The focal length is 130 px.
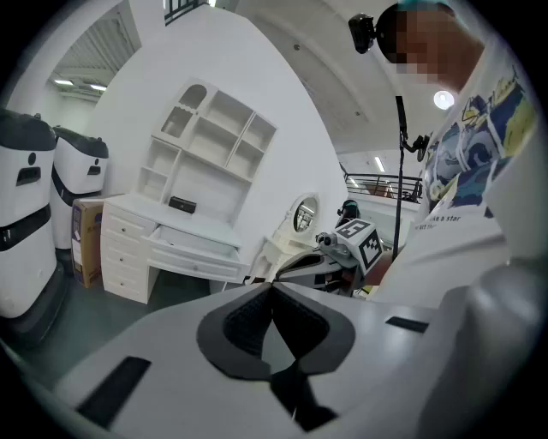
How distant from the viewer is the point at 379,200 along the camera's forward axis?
311.6cm

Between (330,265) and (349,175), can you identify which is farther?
(349,175)

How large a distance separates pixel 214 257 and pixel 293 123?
1656 mm

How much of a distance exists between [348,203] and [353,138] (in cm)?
439.7

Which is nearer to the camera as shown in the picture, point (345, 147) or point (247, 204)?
point (247, 204)

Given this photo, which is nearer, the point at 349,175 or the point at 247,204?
the point at 247,204

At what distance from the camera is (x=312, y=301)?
0.072 m

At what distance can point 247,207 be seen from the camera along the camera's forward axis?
1.191 metres

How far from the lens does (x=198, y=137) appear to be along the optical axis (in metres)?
1.001

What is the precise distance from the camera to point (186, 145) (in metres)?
0.841

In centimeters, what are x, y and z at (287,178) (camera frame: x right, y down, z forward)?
(17.7, -48.9, 153.3)

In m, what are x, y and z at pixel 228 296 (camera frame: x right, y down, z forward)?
(-0.031, 0.054, 0.080)

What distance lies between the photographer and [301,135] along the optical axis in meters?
1.471

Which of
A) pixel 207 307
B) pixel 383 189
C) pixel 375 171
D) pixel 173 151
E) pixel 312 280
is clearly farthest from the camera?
pixel 375 171

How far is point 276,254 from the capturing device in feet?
4.644

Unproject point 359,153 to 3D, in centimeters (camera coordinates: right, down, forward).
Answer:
(330.8, -251.8, 410.1)

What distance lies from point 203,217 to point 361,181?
486.5cm

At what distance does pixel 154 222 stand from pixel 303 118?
1.903 m

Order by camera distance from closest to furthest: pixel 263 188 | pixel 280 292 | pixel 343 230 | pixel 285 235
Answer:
pixel 280 292 < pixel 343 230 < pixel 263 188 < pixel 285 235

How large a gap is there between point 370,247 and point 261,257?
4.826 ft

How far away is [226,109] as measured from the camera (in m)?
0.989

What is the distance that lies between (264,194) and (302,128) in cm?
101.6

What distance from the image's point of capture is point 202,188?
1145mm
